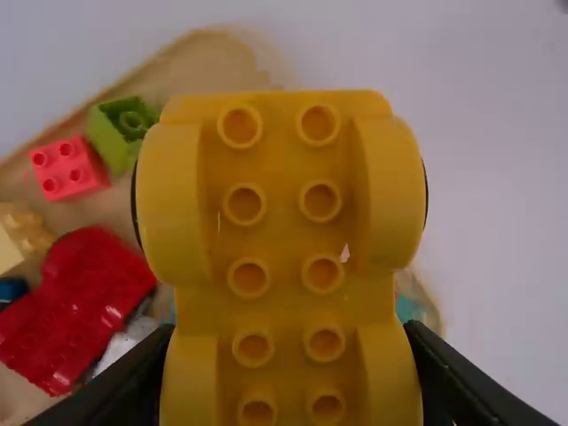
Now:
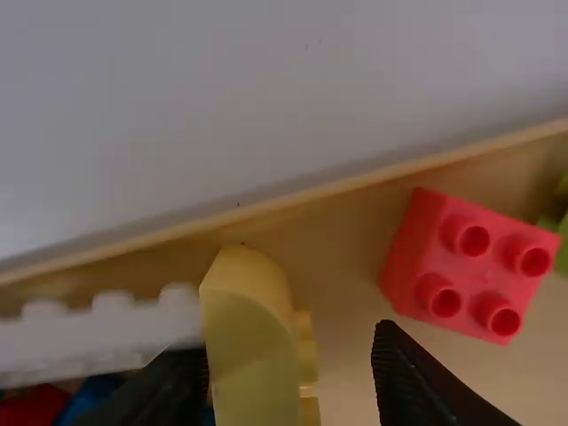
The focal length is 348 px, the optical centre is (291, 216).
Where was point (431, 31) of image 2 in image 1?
[41, 79]
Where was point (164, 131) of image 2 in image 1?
out of view
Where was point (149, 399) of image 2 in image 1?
on the gripper
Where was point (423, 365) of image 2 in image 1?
on the gripper
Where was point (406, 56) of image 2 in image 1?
[35, 92]
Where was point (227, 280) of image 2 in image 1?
out of view
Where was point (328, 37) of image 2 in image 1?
out of view
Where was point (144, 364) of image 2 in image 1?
on the gripper
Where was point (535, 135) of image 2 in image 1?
[89, 101]
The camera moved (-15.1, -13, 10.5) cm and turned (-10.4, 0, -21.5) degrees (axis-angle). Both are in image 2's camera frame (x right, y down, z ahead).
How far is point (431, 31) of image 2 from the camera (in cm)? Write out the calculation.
Match in image 1: (41, 79)
Lens distortion: small
Without the rotation = (41, 79) rotated by (10.4, 0, 21.5) degrees = (99, -96)
Parallax in x = 99 - 431 = -332 px
Pixels from centre = 99 - 291 = -192 px
Depth = (focal length * move right - pixels from centre * move ahead) / parallax = (348 * (-15.1) - (-192) * 10.5) / (-332) = (-5254.8 - (-2016)) / (-332) = -3238.8 / (-332) = 9.8 cm
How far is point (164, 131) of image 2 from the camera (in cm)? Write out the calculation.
Match in image 1: out of view, so can't triangulate
Depth ≈ 9.7 cm
